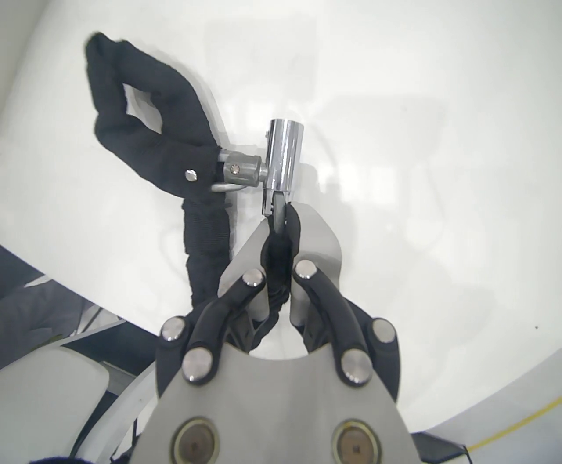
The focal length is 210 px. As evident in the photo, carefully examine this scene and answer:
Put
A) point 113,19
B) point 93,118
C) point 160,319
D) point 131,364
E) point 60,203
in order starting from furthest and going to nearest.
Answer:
point 131,364, point 160,319, point 60,203, point 93,118, point 113,19

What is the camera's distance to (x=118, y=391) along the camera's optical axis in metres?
0.39

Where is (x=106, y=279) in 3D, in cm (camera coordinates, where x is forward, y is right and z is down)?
(20.9, -18.1, 5.8)

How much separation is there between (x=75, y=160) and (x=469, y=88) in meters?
0.28

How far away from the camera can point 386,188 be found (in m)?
0.14

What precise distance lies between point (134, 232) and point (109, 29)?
14.8cm

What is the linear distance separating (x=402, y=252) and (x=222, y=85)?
0.17 m

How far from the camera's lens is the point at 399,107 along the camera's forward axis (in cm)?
12.2

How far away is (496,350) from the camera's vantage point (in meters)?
0.19

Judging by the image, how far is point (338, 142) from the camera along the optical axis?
13.4 cm

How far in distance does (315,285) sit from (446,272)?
144 mm

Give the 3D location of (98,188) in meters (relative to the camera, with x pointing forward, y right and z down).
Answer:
(0.169, -0.153, -0.029)

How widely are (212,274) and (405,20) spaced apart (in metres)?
0.20

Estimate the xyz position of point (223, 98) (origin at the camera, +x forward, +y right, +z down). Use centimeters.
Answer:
(13.2, -3.6, -8.0)

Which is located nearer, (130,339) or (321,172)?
(321,172)

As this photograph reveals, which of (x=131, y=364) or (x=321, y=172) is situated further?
(x=131, y=364)

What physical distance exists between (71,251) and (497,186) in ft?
1.21

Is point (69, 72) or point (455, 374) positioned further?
point (455, 374)

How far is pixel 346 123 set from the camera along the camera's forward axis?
12.9cm

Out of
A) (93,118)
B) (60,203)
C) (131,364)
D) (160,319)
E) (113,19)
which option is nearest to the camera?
(113,19)

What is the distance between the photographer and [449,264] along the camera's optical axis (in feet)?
0.52

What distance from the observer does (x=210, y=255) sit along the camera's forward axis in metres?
0.16

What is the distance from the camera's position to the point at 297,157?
11.7 cm
